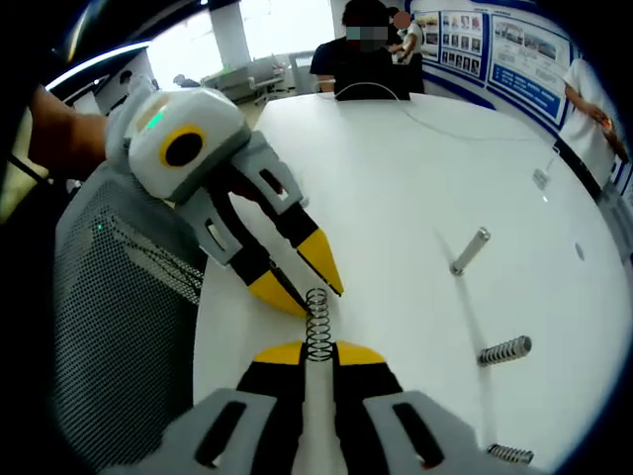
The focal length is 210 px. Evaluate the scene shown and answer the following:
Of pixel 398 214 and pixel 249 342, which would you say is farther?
pixel 398 214

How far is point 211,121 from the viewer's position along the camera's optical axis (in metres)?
0.084

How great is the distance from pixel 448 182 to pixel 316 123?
286 millimetres

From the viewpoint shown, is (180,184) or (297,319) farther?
(297,319)

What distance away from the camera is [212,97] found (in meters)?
0.076

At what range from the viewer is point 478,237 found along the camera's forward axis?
0.129 metres

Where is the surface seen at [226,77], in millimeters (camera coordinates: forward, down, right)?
(2834, -3319, -1879)

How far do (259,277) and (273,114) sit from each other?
1.612 ft

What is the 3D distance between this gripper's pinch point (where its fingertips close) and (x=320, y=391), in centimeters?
4.8

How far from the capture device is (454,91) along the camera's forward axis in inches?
80.98

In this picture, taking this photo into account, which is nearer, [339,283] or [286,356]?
[286,356]

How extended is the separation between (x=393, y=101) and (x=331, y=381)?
0.639 meters

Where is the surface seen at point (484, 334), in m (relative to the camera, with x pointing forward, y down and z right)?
(0.130, 0.081, 0.147)

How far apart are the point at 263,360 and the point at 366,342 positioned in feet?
0.314

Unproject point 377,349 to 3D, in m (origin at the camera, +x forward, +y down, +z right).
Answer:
(0.142, 0.082, 0.044)

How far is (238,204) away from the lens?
0.253 meters

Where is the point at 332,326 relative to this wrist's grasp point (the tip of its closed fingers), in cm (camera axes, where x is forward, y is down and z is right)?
(3.1, 0.4, 0.6)

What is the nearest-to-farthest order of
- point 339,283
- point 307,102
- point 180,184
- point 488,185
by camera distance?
point 180,184 < point 339,283 < point 488,185 < point 307,102

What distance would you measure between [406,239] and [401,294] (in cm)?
5.9

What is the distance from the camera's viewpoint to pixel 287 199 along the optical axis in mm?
131

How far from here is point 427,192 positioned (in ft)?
0.766

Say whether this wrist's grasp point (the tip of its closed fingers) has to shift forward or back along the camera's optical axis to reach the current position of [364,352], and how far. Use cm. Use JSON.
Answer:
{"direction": "back", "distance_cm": 4.1}

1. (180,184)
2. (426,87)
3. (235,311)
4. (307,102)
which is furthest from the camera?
(426,87)

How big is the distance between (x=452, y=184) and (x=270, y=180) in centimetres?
24.6

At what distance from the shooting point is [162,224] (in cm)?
17.2

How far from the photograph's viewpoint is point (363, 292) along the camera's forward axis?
0.561 feet

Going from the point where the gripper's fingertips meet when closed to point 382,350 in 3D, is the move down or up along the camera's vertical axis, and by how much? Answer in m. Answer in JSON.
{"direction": "down", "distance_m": 0.021}
